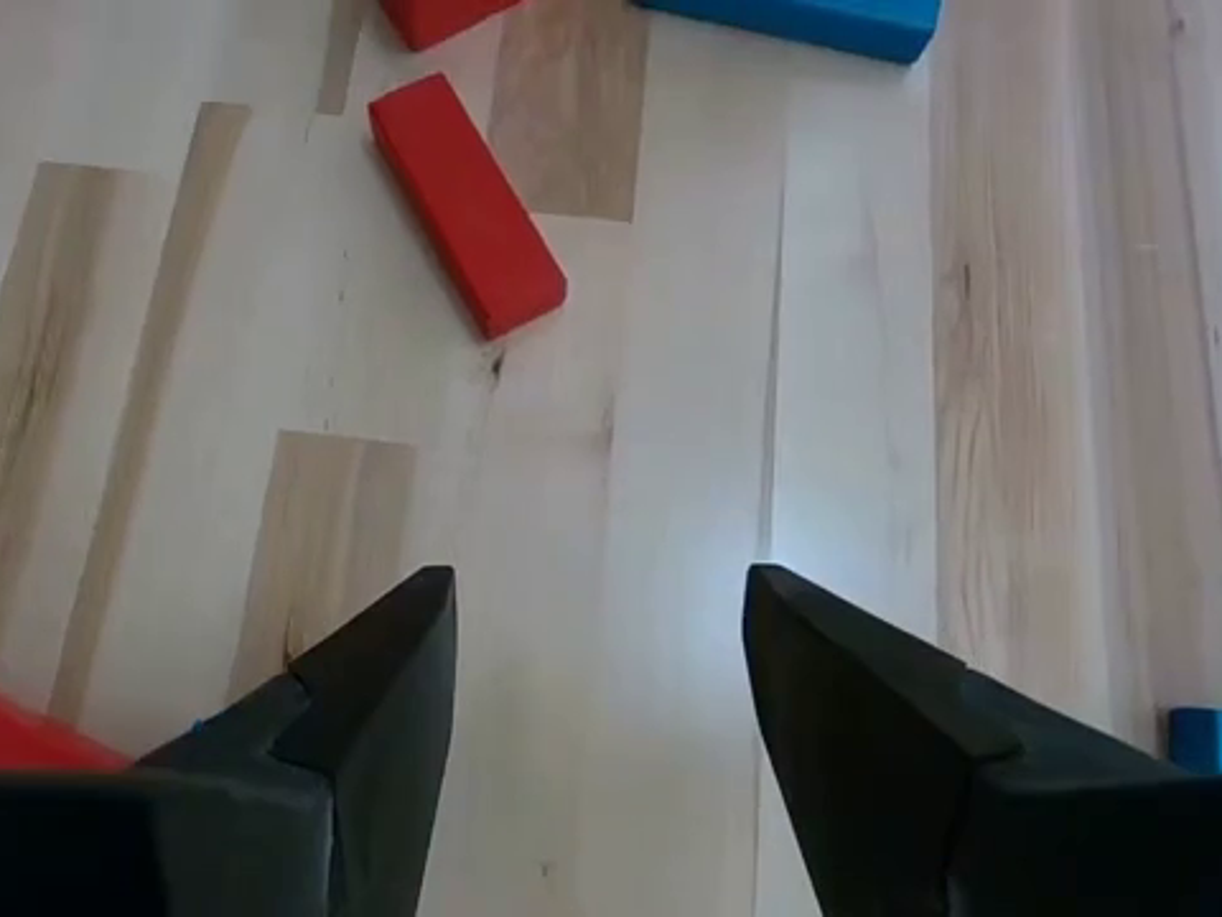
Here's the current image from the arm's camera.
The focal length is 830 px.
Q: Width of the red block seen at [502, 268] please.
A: approx. 2.5 centimeters
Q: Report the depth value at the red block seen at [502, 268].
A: approx. 21.9 centimeters
